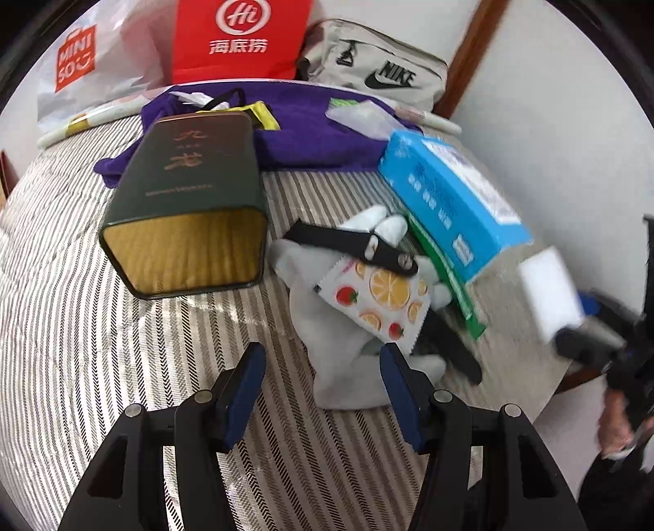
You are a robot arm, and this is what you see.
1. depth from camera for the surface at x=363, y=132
about 10.1 inches
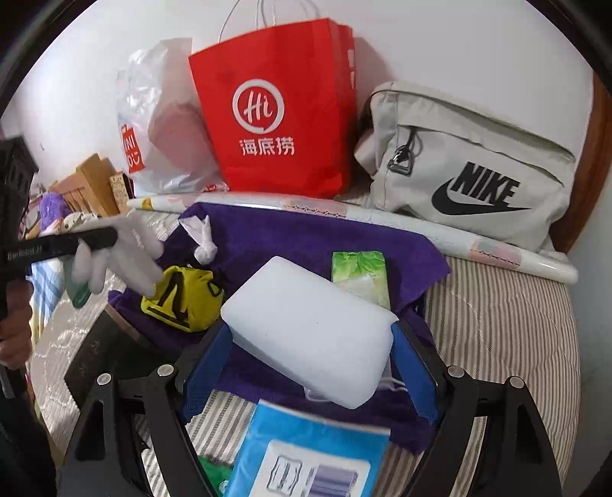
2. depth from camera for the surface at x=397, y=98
about 9.0 inches
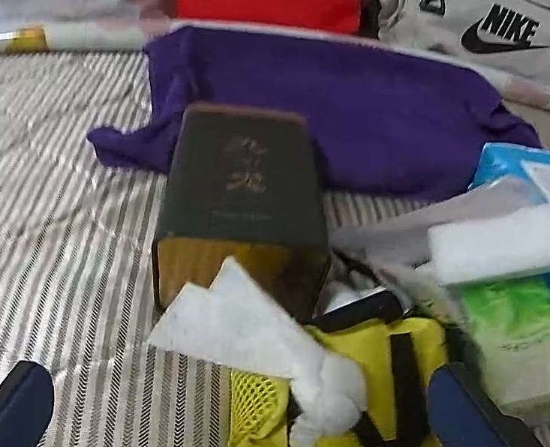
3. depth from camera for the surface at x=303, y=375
about 6.9 inches
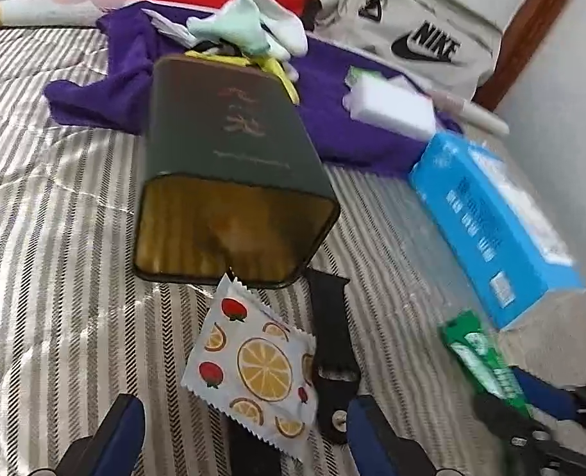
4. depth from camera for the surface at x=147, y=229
about 5.7 inches
